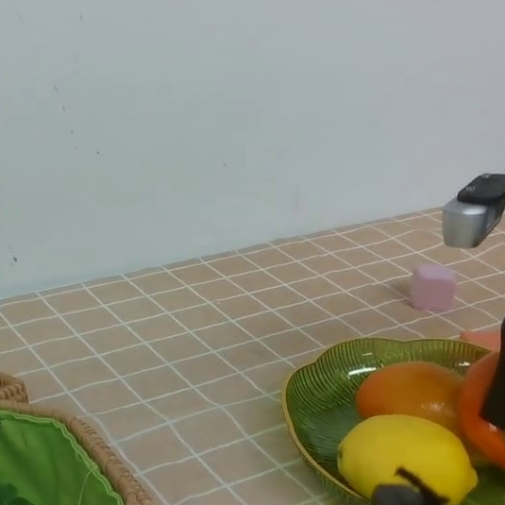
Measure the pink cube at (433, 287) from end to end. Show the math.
Physical span ~ 4.7 cm
Endpoints: (409, 284), (456, 291)
Span in the image = sqrt((456 - 409)**2 + (291 - 284)**2) = 48 px
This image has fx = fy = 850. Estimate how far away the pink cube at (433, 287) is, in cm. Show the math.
Depth = focal length * physical span / span in the image = 850 * 4.7 / 48 = 83.2 cm
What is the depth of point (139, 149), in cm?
86.1
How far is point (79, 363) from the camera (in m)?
0.751
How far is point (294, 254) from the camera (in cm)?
98.9
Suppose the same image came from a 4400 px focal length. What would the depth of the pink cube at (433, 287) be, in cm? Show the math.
Depth = focal length * physical span / span in the image = 4400 * 4.7 / 48 = 430.8 cm
